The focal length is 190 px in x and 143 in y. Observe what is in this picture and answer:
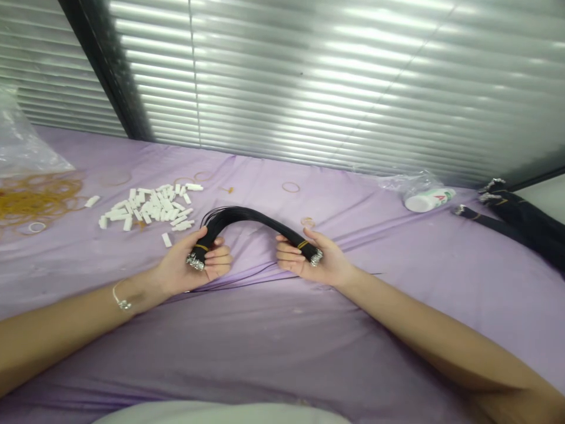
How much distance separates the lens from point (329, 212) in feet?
1.452

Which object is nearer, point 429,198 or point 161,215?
point 161,215

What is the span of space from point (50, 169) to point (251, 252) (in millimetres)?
453

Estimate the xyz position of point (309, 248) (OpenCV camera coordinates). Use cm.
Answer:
(3.9, 7.5, 29.9)

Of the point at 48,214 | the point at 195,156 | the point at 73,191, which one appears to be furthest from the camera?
the point at 195,156

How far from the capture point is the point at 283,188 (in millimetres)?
446

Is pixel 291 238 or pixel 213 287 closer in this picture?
pixel 213 287

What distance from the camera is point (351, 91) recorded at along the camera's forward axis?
410 mm

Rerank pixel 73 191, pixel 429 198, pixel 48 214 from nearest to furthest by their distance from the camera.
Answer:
pixel 48 214
pixel 73 191
pixel 429 198

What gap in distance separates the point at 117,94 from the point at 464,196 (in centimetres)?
92.5

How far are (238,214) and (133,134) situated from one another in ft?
1.361

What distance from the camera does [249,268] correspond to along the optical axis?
0.956 ft

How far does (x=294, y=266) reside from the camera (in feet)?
1.004

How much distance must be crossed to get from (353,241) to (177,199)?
1.215 feet

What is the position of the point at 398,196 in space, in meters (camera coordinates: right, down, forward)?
(0.286, -0.054, 0.544)

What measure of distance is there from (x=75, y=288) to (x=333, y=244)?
0.377 meters

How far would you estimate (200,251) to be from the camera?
241 mm

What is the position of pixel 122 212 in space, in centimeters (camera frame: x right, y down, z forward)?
(-28.3, 0.1, 28.0)

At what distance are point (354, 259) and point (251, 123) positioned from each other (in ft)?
1.614

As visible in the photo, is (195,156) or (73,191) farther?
(195,156)

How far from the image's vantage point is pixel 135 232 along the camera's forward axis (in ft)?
0.880

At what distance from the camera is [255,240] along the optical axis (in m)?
0.330

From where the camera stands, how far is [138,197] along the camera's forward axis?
30.9cm
